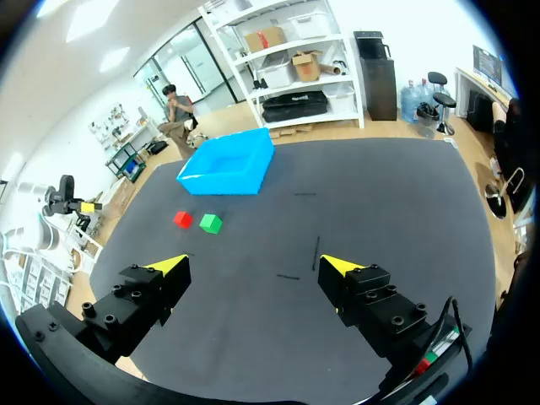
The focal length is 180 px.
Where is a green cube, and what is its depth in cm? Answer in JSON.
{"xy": [211, 223], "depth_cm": 35.1}
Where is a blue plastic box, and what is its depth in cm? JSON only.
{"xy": [229, 164], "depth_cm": 51.4}
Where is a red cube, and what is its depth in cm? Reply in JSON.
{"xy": [182, 218], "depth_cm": 39.7}
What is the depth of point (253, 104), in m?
1.725
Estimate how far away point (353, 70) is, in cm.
110.4
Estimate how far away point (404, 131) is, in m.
1.244
